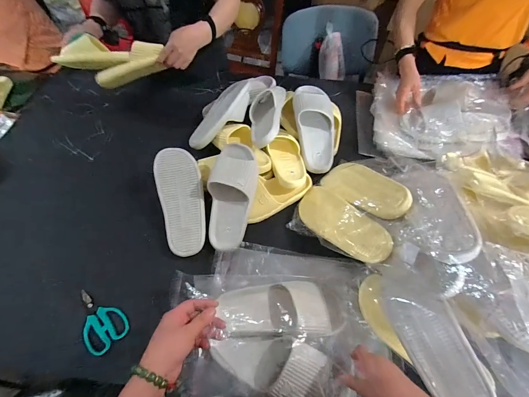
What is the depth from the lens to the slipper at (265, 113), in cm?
79.5
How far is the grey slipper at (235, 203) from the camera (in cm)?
65.2
